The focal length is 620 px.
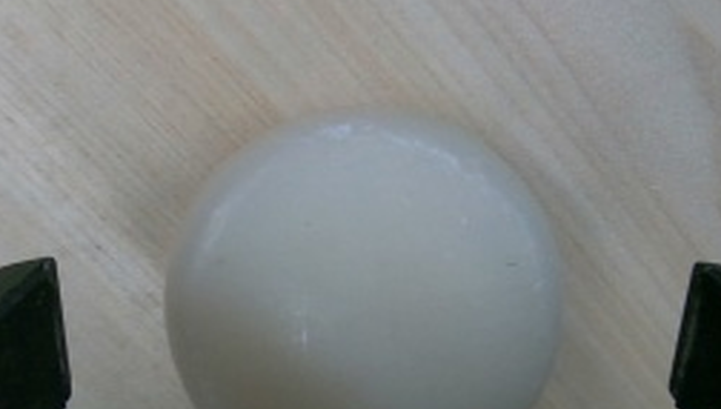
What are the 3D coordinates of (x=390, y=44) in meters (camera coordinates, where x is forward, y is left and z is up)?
(0.126, -0.006, 0.032)

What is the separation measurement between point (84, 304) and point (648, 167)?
122 millimetres

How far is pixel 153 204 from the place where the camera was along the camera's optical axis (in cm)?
12.6

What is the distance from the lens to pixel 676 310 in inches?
5.43

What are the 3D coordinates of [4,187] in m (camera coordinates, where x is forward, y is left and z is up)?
(0.123, 0.074, 0.004)

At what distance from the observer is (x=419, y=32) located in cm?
12.6

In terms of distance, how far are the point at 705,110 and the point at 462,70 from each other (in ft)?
0.165

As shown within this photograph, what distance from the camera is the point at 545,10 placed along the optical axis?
12.7cm

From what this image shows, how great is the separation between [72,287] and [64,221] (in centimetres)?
1.4

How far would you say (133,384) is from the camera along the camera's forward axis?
13.1cm

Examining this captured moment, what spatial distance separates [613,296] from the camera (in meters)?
0.136

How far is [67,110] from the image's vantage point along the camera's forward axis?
12.2 centimetres

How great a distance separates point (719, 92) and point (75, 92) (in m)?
0.130

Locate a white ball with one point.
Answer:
(364,298)

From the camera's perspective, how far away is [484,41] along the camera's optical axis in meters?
0.127
